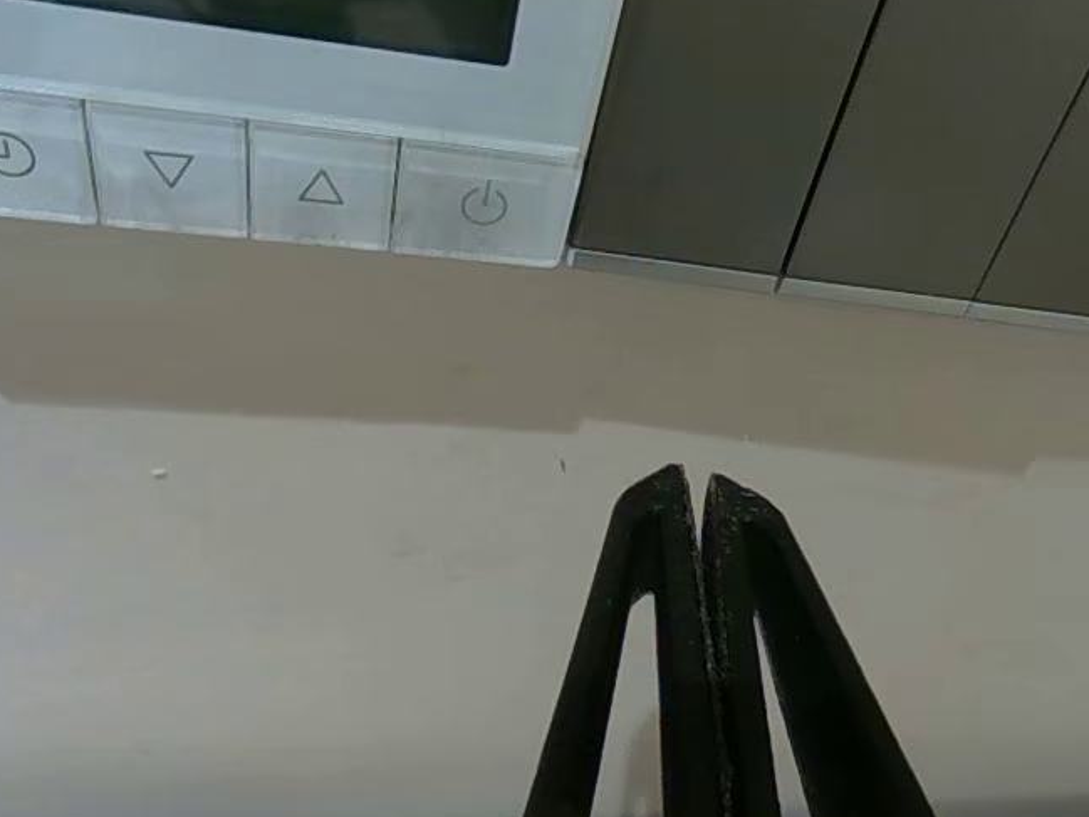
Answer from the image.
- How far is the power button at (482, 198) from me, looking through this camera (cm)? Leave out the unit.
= 12.6
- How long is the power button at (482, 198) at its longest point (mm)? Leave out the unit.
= 20
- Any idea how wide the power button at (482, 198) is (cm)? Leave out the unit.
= 1.3
